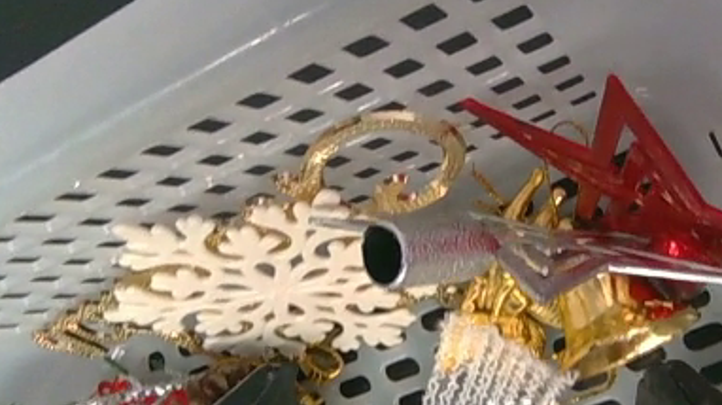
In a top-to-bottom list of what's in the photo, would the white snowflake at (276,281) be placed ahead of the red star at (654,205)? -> No
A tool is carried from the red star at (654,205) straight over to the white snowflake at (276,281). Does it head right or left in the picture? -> Left
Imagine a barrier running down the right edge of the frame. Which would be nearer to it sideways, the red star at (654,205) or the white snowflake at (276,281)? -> The red star
